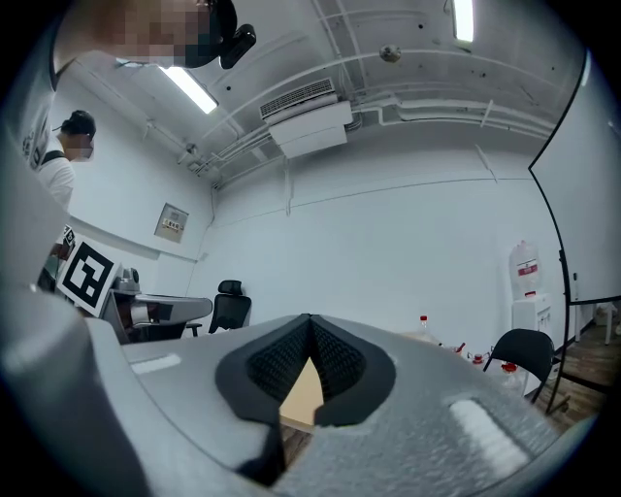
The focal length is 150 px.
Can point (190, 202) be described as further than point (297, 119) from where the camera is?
Yes

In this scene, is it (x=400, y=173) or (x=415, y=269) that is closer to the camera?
(x=415, y=269)

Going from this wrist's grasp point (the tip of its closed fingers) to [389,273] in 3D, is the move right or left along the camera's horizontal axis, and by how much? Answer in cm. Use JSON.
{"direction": "right", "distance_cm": 64.8}

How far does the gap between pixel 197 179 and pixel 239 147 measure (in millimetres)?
1084

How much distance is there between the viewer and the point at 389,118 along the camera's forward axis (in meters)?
1.216

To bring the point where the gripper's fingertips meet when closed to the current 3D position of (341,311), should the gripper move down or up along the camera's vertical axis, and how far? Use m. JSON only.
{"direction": "down", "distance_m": 0.521}

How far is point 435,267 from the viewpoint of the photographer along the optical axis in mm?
987

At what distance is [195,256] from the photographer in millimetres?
2036

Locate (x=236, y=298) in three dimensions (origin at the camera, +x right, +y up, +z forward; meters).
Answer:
(-0.890, -0.638, 1.549)

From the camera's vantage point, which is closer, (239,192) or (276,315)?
(276,315)

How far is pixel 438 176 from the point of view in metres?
1.157

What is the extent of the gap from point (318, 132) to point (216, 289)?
2405mm

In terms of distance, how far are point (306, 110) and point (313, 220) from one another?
3.912 feet

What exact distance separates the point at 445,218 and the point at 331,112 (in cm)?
150.1

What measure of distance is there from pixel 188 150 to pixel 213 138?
0.436 metres

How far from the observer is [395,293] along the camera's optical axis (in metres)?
1.059

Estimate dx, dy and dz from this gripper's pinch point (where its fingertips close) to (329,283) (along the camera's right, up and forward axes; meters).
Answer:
(0.161, -0.305, 1.180)

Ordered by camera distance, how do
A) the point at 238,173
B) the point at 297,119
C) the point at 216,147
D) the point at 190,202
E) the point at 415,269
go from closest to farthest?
1. the point at 415,269
2. the point at 297,119
3. the point at 216,147
4. the point at 190,202
5. the point at 238,173

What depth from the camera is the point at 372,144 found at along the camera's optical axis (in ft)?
5.161

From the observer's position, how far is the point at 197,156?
1.741m

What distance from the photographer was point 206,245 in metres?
2.186

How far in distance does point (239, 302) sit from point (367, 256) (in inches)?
57.53

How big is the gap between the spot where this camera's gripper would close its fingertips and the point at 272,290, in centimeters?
150.5

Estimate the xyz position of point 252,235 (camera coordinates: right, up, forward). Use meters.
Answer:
(-0.772, 0.113, 1.822)

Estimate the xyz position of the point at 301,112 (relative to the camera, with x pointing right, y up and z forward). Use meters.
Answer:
(-0.115, 1.383, 1.227)

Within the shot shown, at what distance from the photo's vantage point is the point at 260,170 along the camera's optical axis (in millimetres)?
2233

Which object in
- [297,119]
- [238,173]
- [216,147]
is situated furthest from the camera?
[238,173]
